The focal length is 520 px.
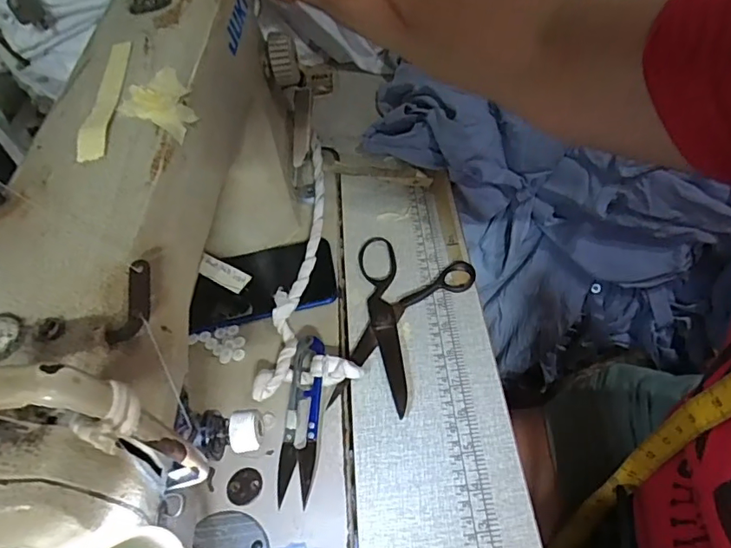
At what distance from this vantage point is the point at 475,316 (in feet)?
1.385

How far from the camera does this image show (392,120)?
55.4 centimetres

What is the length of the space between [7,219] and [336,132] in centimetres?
42.0

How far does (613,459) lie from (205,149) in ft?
1.440

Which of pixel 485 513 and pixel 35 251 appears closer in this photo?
pixel 35 251

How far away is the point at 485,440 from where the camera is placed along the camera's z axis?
0.356 meters

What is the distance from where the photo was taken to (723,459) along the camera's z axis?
0.880 ft

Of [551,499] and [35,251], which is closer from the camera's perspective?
[35,251]

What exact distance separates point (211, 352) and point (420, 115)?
1.037 ft

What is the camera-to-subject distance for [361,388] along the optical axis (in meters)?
0.395

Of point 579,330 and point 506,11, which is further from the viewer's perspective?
point 579,330

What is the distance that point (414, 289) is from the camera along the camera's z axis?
0.445 metres

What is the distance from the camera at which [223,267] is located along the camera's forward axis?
48.0 cm

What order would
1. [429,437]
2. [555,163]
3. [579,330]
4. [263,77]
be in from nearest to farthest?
[429,437], [263,77], [555,163], [579,330]

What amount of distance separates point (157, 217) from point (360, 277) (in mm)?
234

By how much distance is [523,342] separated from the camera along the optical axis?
0.612m

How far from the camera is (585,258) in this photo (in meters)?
0.543

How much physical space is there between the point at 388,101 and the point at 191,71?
32.9 centimetres

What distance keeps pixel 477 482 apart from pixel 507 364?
1.022ft

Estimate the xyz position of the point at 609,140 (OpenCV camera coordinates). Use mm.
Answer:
(173, -95, 354)

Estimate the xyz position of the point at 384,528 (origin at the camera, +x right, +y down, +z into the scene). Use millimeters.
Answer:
(13, 163, 331)

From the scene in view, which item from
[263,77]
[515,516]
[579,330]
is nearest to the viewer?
[515,516]

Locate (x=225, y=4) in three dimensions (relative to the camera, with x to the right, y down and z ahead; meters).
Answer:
(-0.103, -0.200, 0.391)
